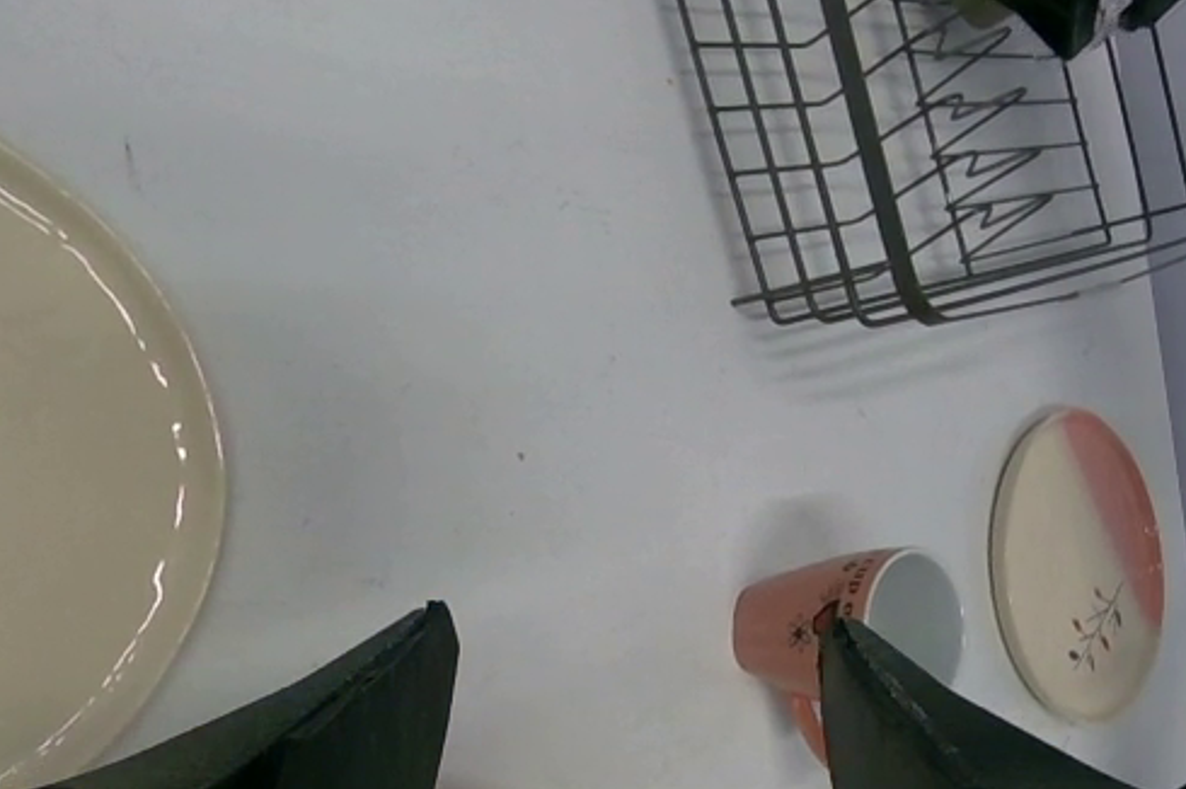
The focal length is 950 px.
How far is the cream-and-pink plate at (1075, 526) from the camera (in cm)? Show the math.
Actual span ≈ 20.6 cm
Opposite edges: (1077, 410), (1077, 720)
Span in the image = 720 - 410 = 310 px
Distance = focal length × actual span / span in the image = 950 × 20.6 / 310 = 63.1 cm
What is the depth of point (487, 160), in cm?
37.7
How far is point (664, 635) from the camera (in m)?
0.412
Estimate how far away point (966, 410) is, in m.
0.575
